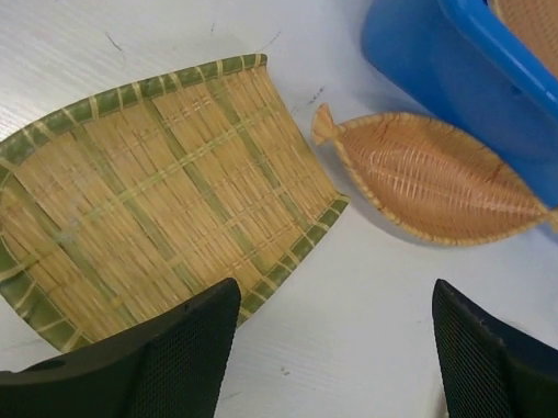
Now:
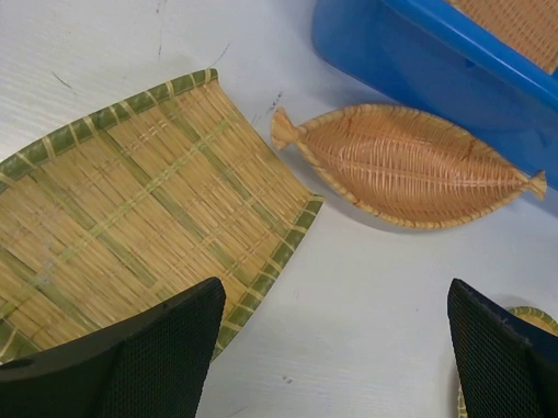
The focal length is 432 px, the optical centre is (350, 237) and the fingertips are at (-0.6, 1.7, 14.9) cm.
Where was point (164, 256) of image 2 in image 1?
[187, 232]
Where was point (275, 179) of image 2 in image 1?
[306, 173]
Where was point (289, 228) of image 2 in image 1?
[312, 224]
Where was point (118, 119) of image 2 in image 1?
[165, 89]
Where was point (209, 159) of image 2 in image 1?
[246, 143]
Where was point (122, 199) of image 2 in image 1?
[154, 169]
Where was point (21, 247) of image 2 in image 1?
[50, 201]
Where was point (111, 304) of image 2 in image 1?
[128, 271]
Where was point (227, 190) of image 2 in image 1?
[258, 176]
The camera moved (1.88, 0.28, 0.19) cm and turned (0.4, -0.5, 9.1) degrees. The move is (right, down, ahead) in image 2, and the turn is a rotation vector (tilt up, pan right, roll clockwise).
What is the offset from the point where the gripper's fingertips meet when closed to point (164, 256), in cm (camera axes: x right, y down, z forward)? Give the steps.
Same point in image 1: (187, 232)
Lens distortion: small
With the camera's turn undone = (187, 232) rotated by (-0.4, 0.5, -9.1) degrees = (193, 260)
Shift in x = 193 - 164 = 29 px
Pixels from centre = 193 - 350 = -157 px
Depth = (focal length × move right - pixels from centre × move ahead) / shift = (432 × 1.88 - (-157) × 0.19) / 29 = (812.16 - (-29.83)) / 29 = 841.99 / 29 = 29.0 cm
Right of the camera = (x - centre x) × depth / focal length = (164 - 350) × 29.0 / 432 = -12.5 cm
Down from the camera = (y - centre y) × depth / focal length = (256 - 237) × 29.0 / 432 = 1.3 cm
From the fingertips = (right, down, depth) - fingertips = (-12.5, 1.3, 29.0) - (-0.6, 1.7, 14.9) = (-11.9, -0.4, 14.1) cm
Would the fingertips close on that exact spot? no
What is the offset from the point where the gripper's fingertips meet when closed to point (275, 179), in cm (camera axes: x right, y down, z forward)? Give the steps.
Same point in image 1: (306, 173)
Lens distortion: small
With the camera's turn undone = (306, 173) rotated by (-0.4, 0.5, -9.1) degrees = (301, 184)
Shift in x = 301 - 275 = 26 px
Pixels from centre = 301 - 350 = -49 px
Depth = (focal length × move right - pixels from centre × move ahead) / shift = (432 × 1.88 - (-49) × 0.19) / 26 = (812.16 - (-9.31)) / 26 = 821.47 / 26 = 31.6 cm
Right of the camera = (x - centre x) × depth / focal length = (275 - 350) × 31.6 / 432 = -5.5 cm
Down from the camera = (y - centre y) × depth / focal length = (179 - 237) × 31.6 / 432 = -4.2 cm
From the fingertips = (right, down, depth) - fingertips = (-5.5, -4.2, 31.6) - (-0.6, 1.7, 14.9) = (-4.9, -5.9, 16.7) cm
Would the fingertips close on that exact spot? no
